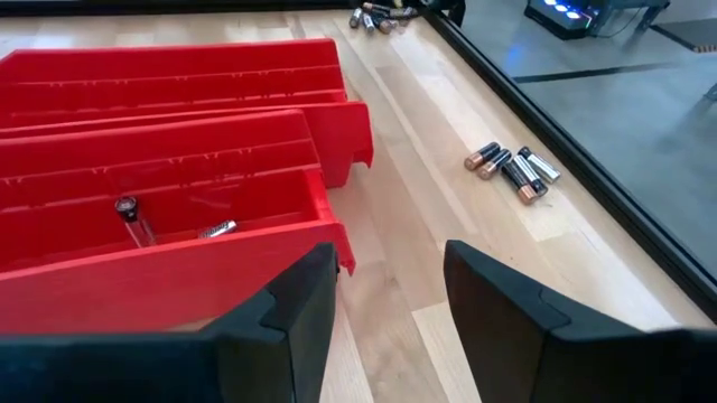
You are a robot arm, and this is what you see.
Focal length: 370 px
how much to nudge the hand left or right for the black frame rail at 670,253
I need it in mm. Answer: right 268 mm
how far sideways is the black-and-copper battery at 484,155 from the tool tip
I need it in mm. Answer: right 124 mm
The black frame rail at 670,253 — how far ahead of the fingertips along the approach axis? I need it in mm. Answer: about 189 mm
So how far away from us is the black-and-copper battery at 484,155 in this picture? I need it in mm. Answer: about 387 mm
